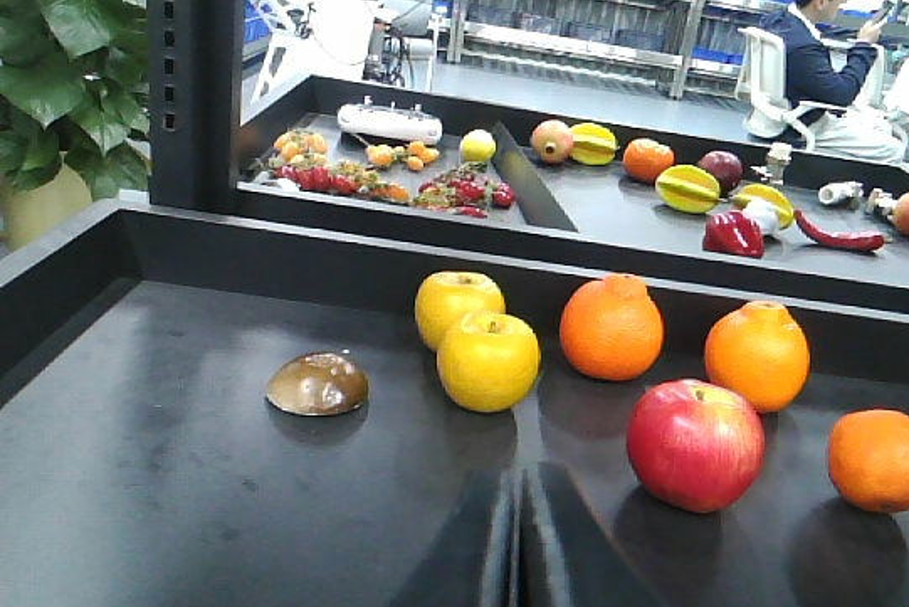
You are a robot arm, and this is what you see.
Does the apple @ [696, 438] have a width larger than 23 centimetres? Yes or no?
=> No
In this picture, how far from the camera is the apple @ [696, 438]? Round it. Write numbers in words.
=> Fifty-seven centimetres
